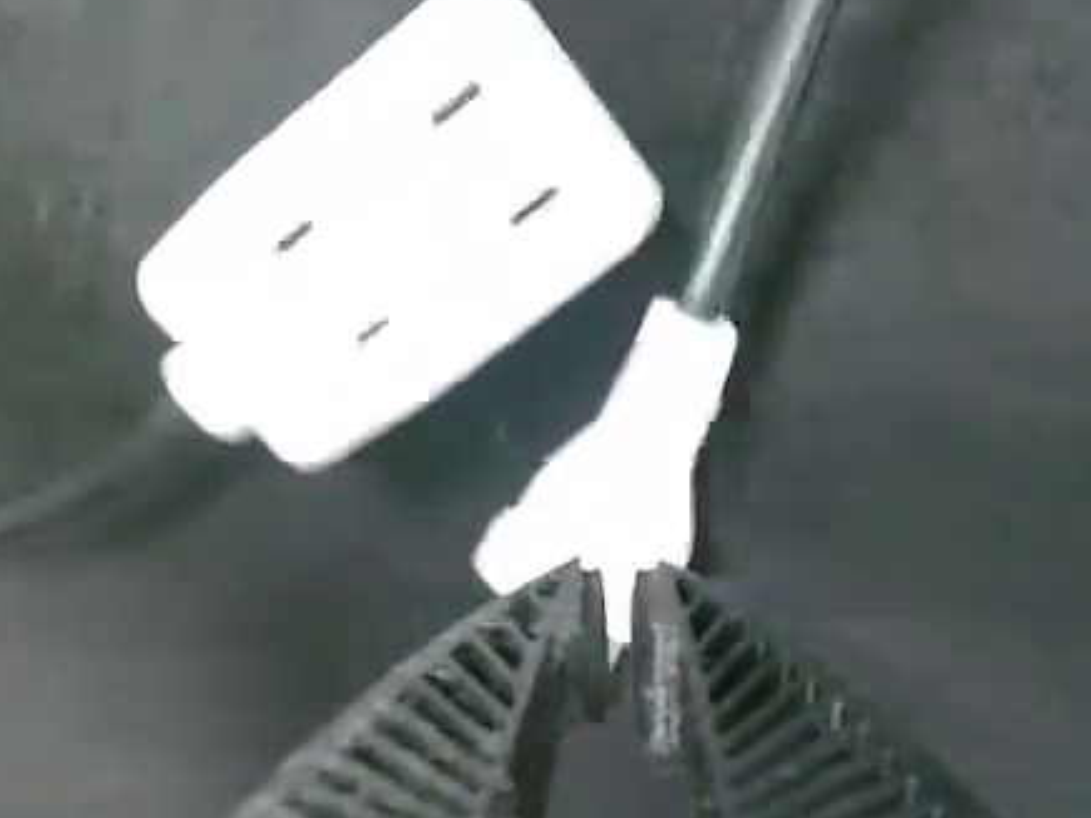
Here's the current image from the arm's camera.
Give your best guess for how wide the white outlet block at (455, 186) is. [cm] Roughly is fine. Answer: 3cm
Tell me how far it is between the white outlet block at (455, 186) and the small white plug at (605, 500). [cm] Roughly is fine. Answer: 4cm
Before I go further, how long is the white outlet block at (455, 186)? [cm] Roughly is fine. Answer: 6cm
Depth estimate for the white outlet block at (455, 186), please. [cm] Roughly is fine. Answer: 11cm
